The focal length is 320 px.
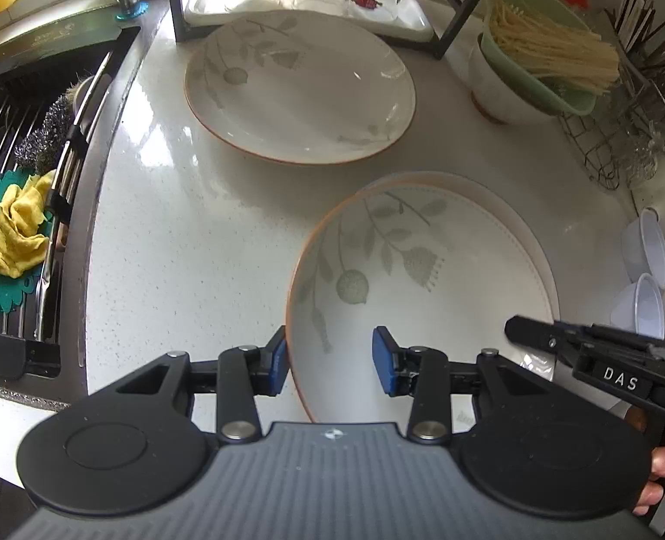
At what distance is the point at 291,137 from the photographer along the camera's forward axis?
242 millimetres

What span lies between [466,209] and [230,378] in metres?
0.196

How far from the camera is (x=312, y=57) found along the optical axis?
26.6 cm

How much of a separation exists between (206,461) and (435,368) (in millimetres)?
68

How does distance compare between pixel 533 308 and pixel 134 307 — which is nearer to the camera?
pixel 134 307

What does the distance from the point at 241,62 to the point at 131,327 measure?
0.236m

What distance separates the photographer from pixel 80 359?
168 mm

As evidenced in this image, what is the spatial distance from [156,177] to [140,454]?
21.6cm

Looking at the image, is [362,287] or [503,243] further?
[503,243]

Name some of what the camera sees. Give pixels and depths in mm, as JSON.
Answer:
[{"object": "white bowl", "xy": [500, 93], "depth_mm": 244}]

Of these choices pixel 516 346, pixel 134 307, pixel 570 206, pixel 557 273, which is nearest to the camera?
pixel 134 307

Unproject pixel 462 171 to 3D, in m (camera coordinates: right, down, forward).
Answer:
(0.119, -0.089, 0.273)

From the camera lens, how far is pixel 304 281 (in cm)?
16.9

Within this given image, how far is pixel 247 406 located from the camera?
0.231 feet

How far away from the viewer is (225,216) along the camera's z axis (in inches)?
8.50

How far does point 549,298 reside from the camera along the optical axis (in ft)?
0.705

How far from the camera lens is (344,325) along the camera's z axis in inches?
7.28

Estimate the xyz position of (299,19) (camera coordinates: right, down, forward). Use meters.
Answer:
(-0.033, -0.240, 0.243)
